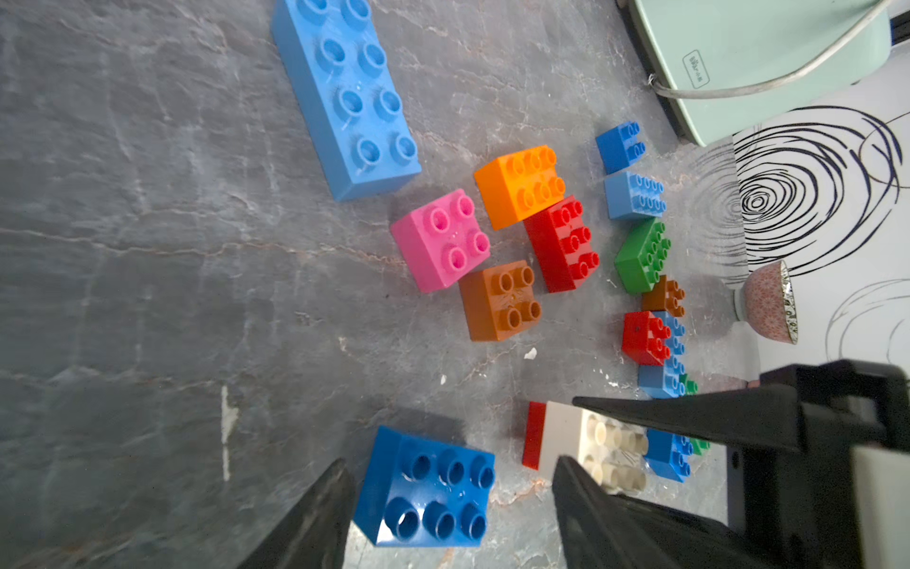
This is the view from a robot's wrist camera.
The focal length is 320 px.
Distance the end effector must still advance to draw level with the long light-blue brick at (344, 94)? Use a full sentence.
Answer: Looking down the gripper's axis, the fingertips are behind the long light-blue brick at (344, 94) by 62 millimeters.
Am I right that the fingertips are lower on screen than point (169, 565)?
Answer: No.
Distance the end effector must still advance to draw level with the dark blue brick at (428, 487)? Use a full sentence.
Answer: Looking down the gripper's axis, the fingertips are behind the dark blue brick at (428, 487) by 8 millimeters.
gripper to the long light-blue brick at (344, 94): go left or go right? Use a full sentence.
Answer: With respect to the fingers, the long light-blue brick at (344, 94) is located on the left.
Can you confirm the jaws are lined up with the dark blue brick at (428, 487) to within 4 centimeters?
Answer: Yes
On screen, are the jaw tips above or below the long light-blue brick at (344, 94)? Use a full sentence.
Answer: In the image, the jaw tips are below the long light-blue brick at (344, 94).
